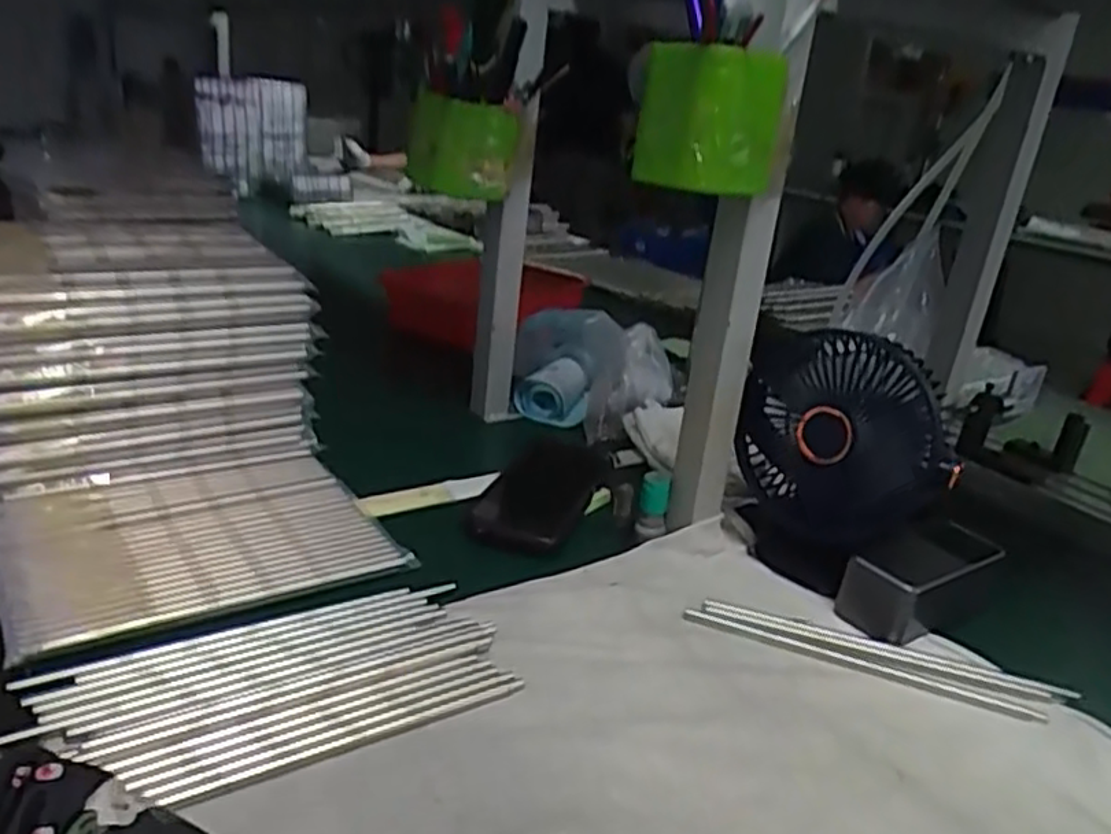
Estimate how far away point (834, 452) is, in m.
0.574
